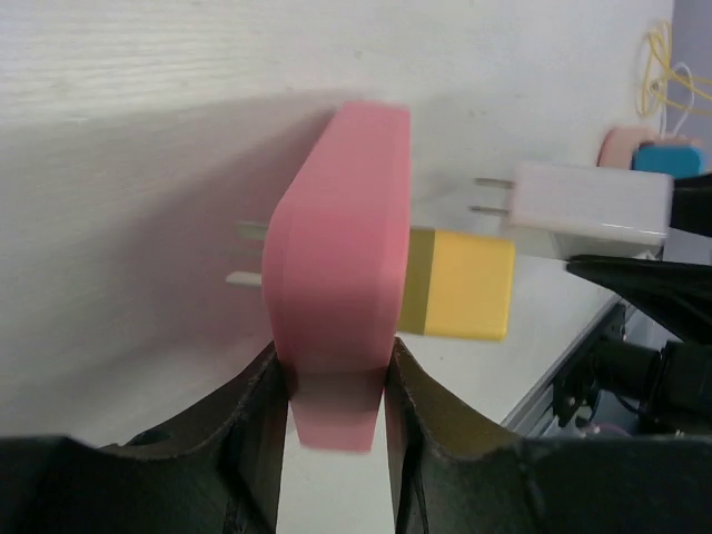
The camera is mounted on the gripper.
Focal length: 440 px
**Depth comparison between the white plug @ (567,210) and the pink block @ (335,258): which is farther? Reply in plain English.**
Between the white plug @ (567,210) and the pink block @ (335,258), the one lying at greater depth is the white plug.

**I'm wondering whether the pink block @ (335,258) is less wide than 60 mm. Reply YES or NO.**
YES.

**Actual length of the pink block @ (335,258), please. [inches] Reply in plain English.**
The longest side of the pink block @ (335,258) is approximately 4.9 in.

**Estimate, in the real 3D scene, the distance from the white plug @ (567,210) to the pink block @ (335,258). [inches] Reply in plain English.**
The distance separating the white plug @ (567,210) and the pink block @ (335,258) is roughly 4.4 in.

